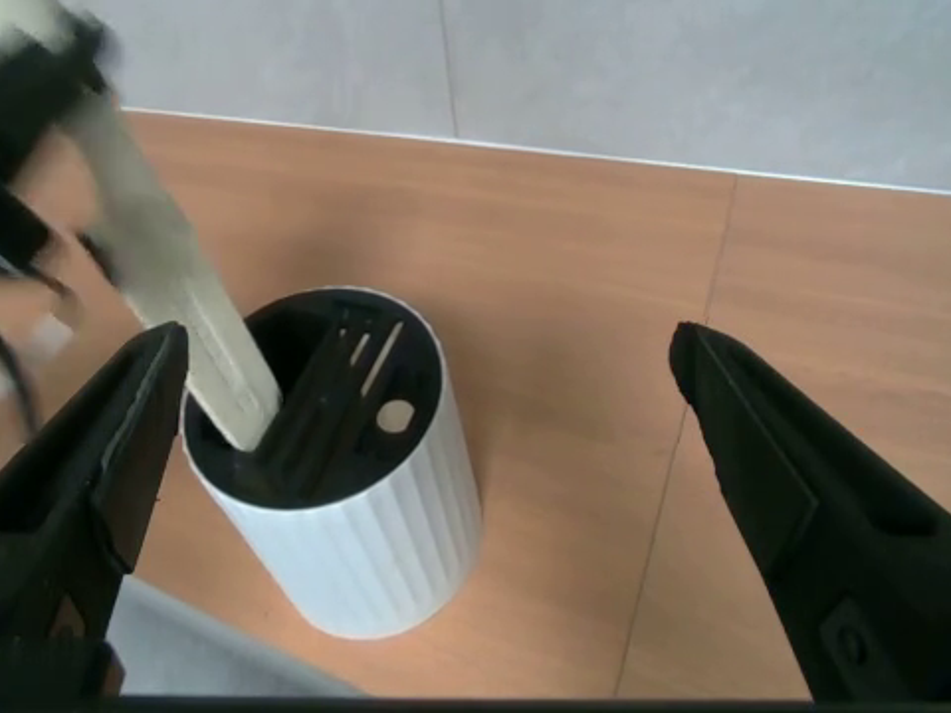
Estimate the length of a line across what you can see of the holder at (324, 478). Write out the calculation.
Real size ≈ 14.4 cm
Edge pixels: (244, 538), (451, 384)
Size in the image = √((451 - 244)² + (538 - 384)²) = 258 px
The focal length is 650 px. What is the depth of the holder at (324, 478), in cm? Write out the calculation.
Distance = focal length · real size / size in the image = 650 · 14.4 / 258 = 36.3 cm
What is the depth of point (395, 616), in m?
0.43
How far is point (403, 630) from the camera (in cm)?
45.5
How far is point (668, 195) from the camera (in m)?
0.66
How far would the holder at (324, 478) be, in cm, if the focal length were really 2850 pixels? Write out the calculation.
Distance = focal length · real size / size in the image = 2850 · 14.4 / 258 = 159.1 cm
